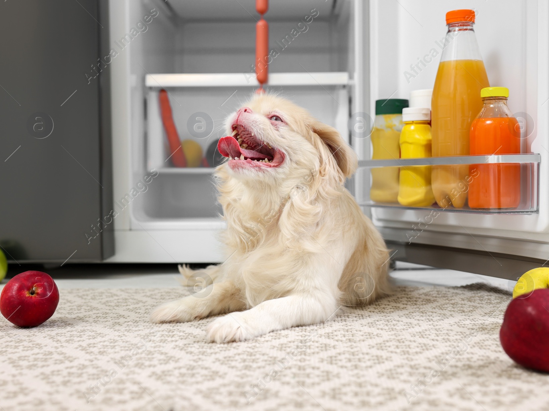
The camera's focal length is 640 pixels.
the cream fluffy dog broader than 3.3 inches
yep
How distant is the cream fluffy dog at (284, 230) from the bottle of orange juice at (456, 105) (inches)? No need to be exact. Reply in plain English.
Around 13 inches, point to point.
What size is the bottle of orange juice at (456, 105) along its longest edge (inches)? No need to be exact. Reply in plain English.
About 11 inches, I think.
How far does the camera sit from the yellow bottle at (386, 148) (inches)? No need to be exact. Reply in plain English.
That's 40 inches.
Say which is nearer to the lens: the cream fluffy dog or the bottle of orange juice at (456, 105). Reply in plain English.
The nearer one is the cream fluffy dog.
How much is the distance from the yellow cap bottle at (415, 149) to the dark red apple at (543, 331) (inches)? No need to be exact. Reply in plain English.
About 17 inches apart.
